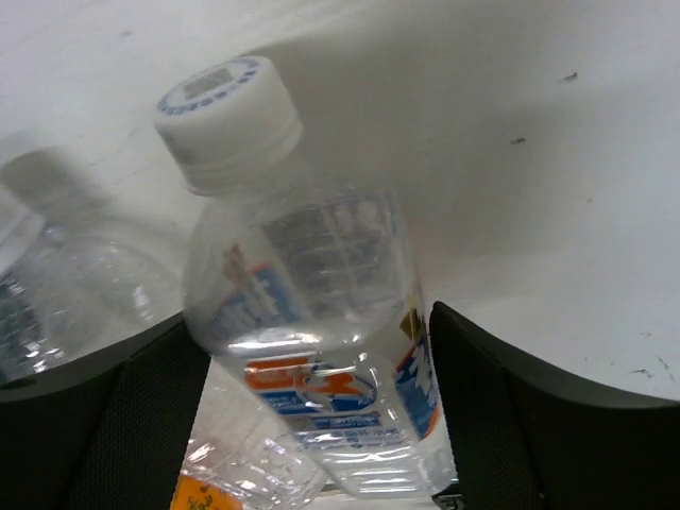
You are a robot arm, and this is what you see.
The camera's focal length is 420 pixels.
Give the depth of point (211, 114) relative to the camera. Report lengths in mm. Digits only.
119
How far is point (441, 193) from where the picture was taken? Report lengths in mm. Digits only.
147
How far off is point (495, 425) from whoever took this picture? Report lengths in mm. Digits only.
83
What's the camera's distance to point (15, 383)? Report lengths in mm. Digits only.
76
